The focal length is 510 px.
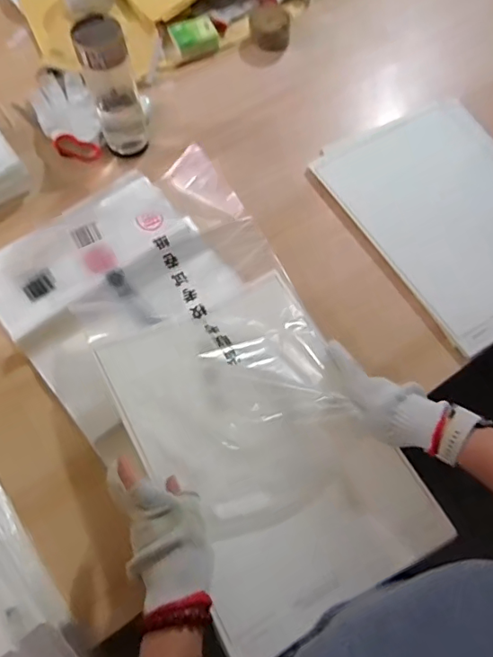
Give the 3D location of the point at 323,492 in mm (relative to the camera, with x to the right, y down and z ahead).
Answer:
(85, 180, 552)

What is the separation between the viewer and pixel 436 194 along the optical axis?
87.4cm

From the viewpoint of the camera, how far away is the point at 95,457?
2.021 feet

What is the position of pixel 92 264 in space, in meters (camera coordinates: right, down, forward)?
(-0.211, -0.088, 0.712)

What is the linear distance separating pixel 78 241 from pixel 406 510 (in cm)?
53.7

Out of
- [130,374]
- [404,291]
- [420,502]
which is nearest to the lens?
[420,502]

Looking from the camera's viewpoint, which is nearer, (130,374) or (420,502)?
(420,502)

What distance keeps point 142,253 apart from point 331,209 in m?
0.285

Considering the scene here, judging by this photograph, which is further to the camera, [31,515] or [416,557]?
[31,515]

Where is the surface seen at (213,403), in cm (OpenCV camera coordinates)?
(-3.9, 9.0, 61.0)

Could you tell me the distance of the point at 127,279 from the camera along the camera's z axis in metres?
0.692

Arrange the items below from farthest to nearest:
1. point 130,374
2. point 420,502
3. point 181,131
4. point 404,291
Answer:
point 181,131, point 404,291, point 130,374, point 420,502

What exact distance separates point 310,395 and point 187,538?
0.673 ft

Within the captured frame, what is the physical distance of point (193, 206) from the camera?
0.733 m

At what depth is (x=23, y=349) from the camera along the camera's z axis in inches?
26.43

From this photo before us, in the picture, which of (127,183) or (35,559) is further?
(127,183)

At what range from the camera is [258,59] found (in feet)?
2.940

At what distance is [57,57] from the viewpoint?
0.864 m

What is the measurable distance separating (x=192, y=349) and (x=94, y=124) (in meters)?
0.413

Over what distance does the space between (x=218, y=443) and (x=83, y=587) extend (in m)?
0.212

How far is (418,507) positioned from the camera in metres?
0.525

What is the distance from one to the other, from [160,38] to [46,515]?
2.570 ft

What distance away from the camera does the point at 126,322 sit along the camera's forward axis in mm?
645
